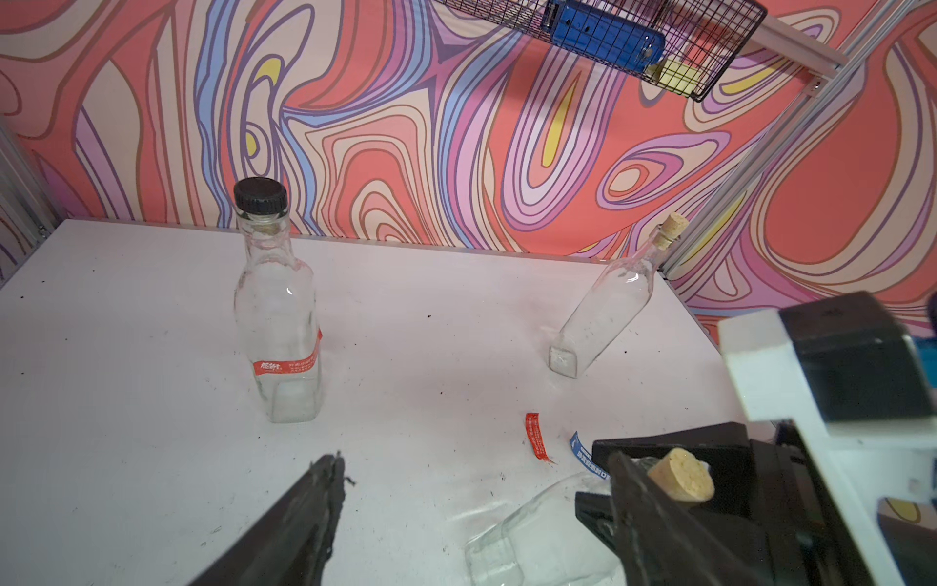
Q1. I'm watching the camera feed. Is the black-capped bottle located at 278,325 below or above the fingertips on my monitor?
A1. above

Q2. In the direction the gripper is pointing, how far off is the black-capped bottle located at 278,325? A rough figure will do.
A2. 157 mm

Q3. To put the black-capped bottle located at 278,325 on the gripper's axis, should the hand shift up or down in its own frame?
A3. down

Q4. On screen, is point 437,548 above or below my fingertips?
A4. below

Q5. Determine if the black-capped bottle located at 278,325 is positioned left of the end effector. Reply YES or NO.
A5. YES

